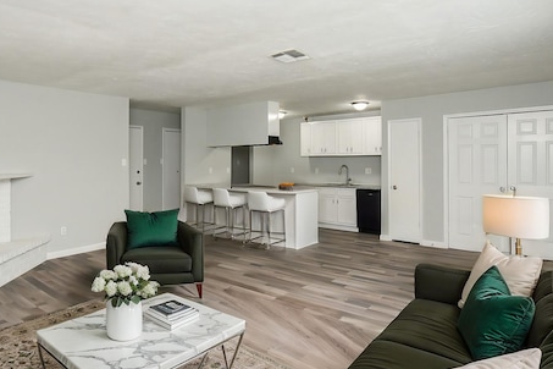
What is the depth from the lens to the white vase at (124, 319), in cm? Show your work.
Edge pixels: (124, 304), (124, 341)
Physical size across the view ≈ 20.3 cm
Size in pixels = 341 − 304 = 37 px
Focal length ≈ 380 px
Distance = focal length × physical size ÷ size in pixels = 380 × 20.3 ÷ 37 = 208.5 cm
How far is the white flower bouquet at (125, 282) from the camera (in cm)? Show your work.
Edge pixels: (91, 290), (150, 276)
Physical size across the view ≈ 33.9 cm
Size in pixels = √((150 − 91)² + (290 − 276)²) = 61 px
Distance = focal length × physical size ÷ size in pixels = 380 × 33.9 ÷ 61 = 211.2 cm
